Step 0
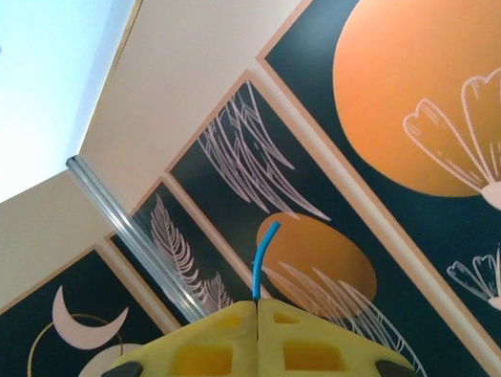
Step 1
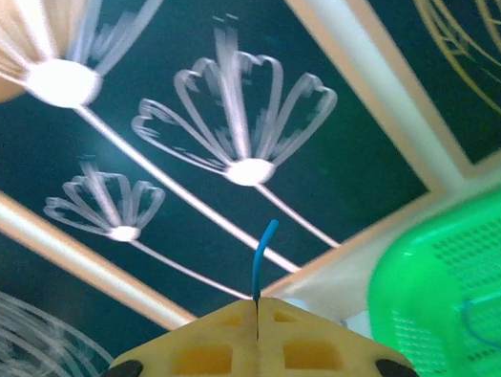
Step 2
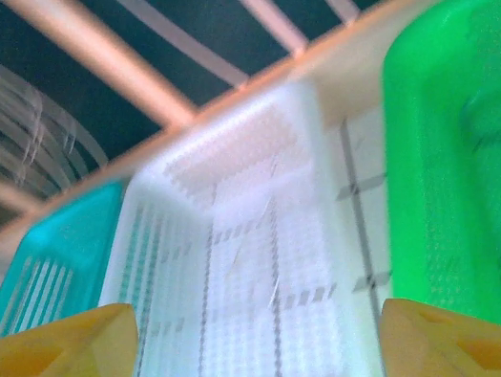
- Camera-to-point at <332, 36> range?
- 14.1in
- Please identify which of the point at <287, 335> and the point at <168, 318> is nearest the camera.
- the point at <287, 335>
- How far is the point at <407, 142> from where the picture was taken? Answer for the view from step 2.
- 10.7in
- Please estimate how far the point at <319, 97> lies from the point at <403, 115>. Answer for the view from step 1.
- 2.9in
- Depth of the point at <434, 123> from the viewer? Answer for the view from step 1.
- 12.7in
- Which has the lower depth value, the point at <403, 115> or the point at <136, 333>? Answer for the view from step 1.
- the point at <403, 115>
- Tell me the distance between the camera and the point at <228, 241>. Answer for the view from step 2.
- 18.2in
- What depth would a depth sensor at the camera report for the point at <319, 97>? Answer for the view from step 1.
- 12.0in
